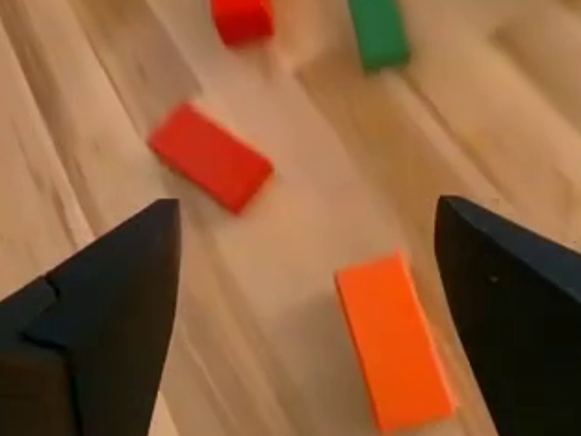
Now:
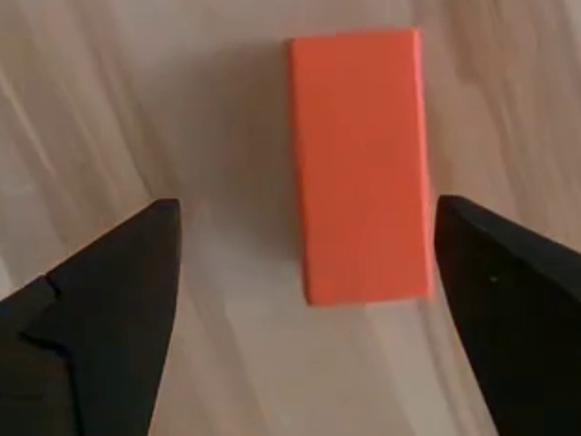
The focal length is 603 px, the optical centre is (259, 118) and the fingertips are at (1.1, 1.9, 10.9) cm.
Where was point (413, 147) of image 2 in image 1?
[415, 318]
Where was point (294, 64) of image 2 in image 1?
[339, 285]
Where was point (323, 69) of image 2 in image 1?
[355, 284]
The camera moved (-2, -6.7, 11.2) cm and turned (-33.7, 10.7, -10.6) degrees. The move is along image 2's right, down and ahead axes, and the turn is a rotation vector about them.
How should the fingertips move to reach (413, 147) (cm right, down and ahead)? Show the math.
Match in image 1: (415, 318)
Lens distortion: small
Corrected for the turn = (415, 318) rotated by (33.7, -10.7, 10.6) degrees = (290, -33)
Shift in y = -33 − 147 = -180 px
Pixels from centre = -33 − 118 = -151 px
Depth = (focal length × move down − pixels from centre × move ahead) ÷ shift = (603 × (-6.7) − (-151) × 11.2) ÷ (-180) = (-4040.1 − (-1691.2)) ÷ (-180) = -2348.9 ÷ (-180) = 13.0 cm
Right of the camera = (x − centre x) × depth ÷ focal length = (413 − 259) × 13.0 ÷ 603 = 3.3 cm
Down from the camera = (y − centre y) × depth ÷ focal length = (147 − 118) × 13.0 ÷ 603 = 0.6 cm
From the fingertips = (right, down, depth) − fingertips = (3.3, 0.6, 13.0) − (1.1, 1.9, 10.9) = (2.2, -1.3, 2.1) cm
Between the fingers? no
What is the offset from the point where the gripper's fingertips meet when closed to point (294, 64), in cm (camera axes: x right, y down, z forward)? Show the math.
Match in image 1: (339, 285)
Lens distortion: small
Corrected for the turn = (339, 285) rotated by (33.7, -10.7, 10.6) degrees = (225, -78)
Shift in y = -78 − 64 = -142 px
Pixels from centre = -78 − 118 = -196 px
Depth = (focal length × move down − pixels from centre × move ahead) ÷ shift = (603 × (-6.7) − (-196) × 11.2) ÷ (-142) = (-4040.1 − (-2195.2)) ÷ (-142) = -1844.9 ÷ (-142) = 13.0 cm
Right of the camera = (x − centre x) × depth ÷ focal length = (294 − 259) × 13.0 ÷ 603 = 0.8 cm
Down from the camera = (y − centre y) × depth ÷ focal length = (64 − 118) × 13.0 ÷ 603 = -1.2 cm
From the fingertips = (right, down, depth) − fingertips = (0.8, -1.2, 13.0) − (1.1, 1.9, 10.9) = (-0.3, -3.1, 2.1) cm
Between the fingers? no
